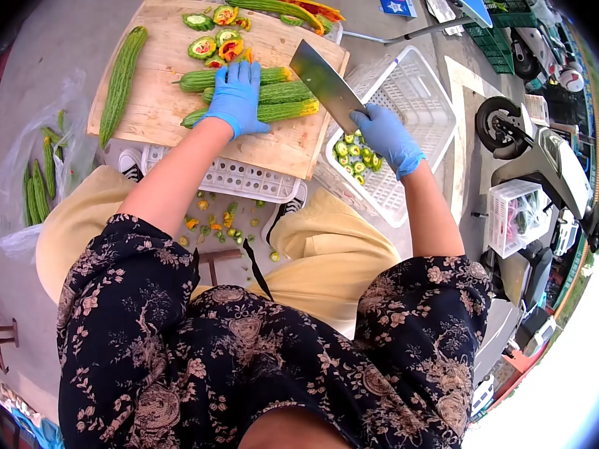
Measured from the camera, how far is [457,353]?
18.2cm

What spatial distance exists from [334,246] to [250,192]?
21.7 centimetres

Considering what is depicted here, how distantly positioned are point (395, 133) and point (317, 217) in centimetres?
41.6

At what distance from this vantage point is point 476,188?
130.6 centimetres

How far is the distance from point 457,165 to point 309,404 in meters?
1.493

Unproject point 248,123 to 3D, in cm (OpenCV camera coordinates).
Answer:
(-8.3, -16.7, 34.5)

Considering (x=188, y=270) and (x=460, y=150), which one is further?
(x=460, y=150)

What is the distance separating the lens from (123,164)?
609mm

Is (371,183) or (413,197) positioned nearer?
(413,197)

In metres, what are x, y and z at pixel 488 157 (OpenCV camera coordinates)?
(1.401, -0.530, 1.222)

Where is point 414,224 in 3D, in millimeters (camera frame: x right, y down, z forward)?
(171, -2, 311)

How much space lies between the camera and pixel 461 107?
40.62 inches

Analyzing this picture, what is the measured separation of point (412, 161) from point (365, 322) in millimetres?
225

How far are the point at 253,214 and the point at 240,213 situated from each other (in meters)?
0.048

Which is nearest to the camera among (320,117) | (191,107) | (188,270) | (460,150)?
(188,270)

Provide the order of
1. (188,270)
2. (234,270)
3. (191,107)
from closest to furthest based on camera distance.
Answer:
(188,270) < (191,107) < (234,270)

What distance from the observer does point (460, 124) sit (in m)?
1.061

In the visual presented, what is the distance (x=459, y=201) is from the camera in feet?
4.081

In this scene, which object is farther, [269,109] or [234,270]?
[234,270]

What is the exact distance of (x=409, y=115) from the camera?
2.890 feet

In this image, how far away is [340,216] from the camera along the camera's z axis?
2.091 ft

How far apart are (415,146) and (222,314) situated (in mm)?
372

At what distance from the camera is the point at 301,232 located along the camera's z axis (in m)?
0.666
